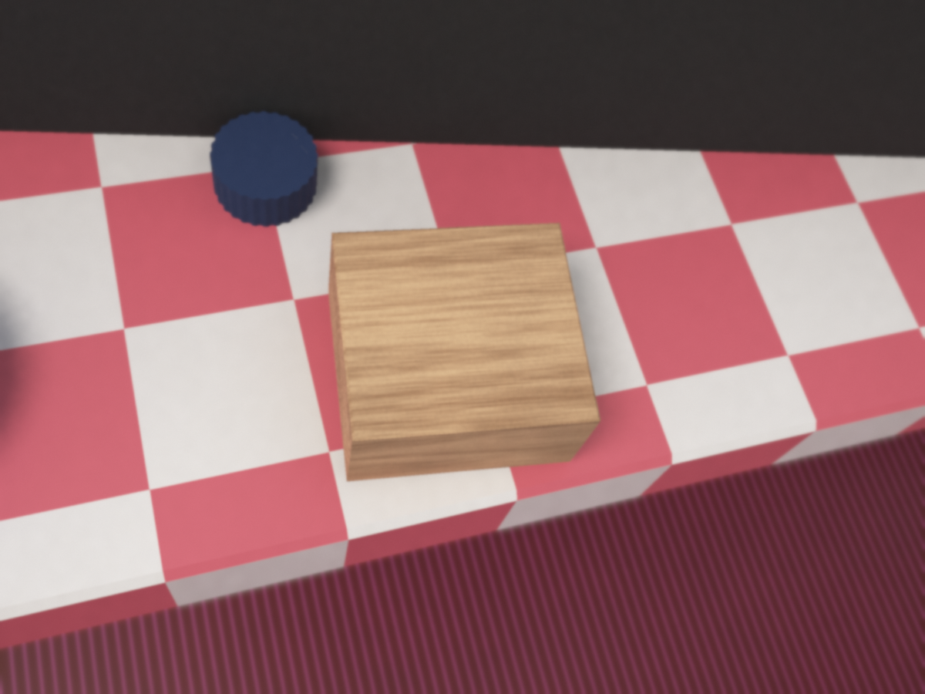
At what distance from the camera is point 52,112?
0.243 metres

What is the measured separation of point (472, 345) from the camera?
21.1 centimetres

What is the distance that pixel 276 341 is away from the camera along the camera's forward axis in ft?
0.770

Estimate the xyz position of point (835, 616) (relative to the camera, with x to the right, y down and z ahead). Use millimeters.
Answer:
(404, 292, 1100)

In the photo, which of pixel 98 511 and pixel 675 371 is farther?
pixel 675 371

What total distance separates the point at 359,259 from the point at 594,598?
0.913m

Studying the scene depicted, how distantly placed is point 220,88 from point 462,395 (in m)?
0.097

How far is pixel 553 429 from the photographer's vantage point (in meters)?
0.209

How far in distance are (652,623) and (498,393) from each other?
92.5cm

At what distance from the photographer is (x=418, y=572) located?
3.456 feet

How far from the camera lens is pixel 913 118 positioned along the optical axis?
0.270m

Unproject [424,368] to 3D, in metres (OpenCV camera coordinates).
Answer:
(-0.008, 0.004, 0.207)

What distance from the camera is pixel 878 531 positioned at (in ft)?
3.773

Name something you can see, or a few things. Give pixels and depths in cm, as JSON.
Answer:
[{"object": "block", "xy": [457, 350], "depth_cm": 21.0}]

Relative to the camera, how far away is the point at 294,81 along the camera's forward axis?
0.239 metres

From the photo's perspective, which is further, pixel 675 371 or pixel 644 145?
pixel 644 145

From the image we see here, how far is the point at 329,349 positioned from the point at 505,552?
0.871m
